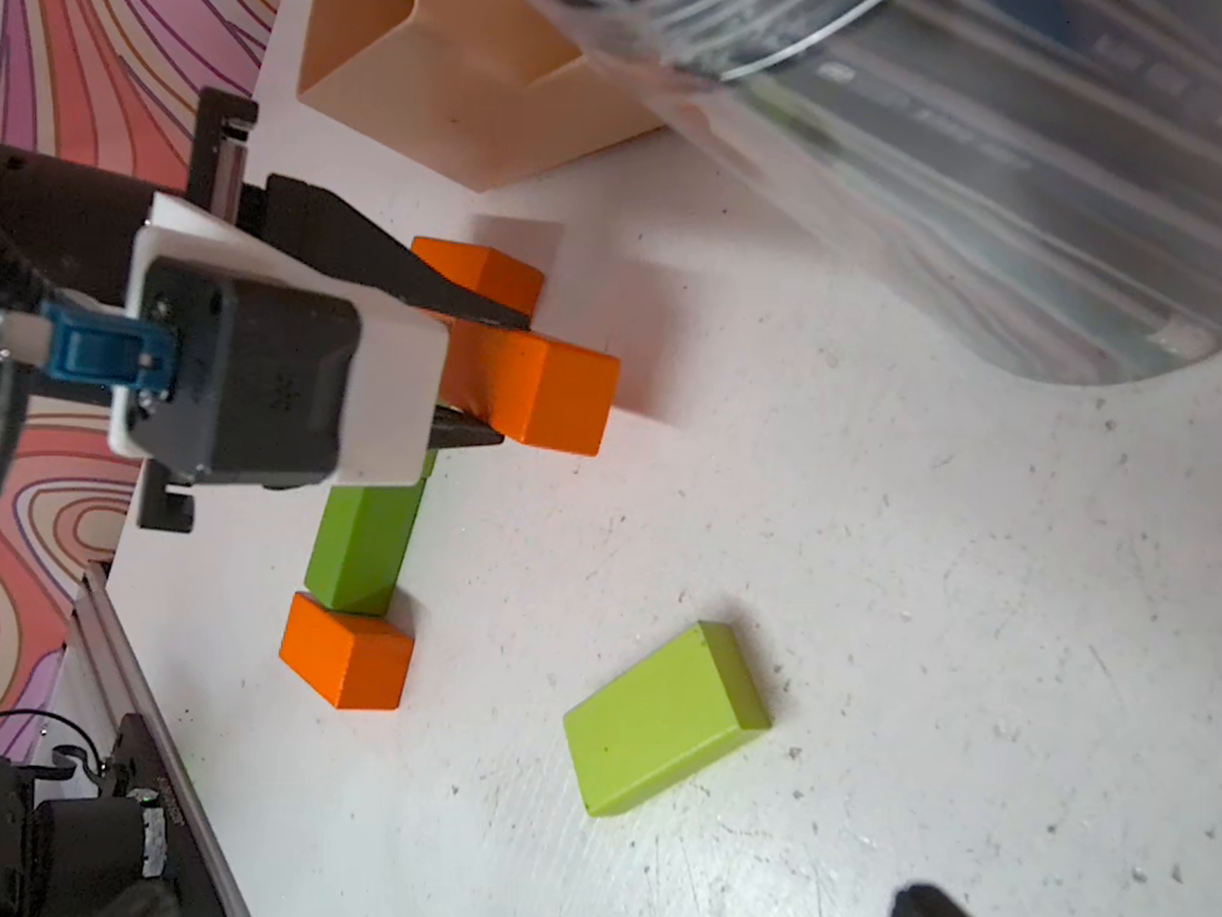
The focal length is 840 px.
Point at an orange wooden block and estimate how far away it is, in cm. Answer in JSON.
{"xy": [525, 383], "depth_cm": 24.9}
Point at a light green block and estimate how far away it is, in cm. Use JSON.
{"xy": [676, 712], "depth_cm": 23.5}
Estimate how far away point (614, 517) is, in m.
0.285
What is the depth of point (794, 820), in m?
0.218
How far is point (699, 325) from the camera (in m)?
0.274
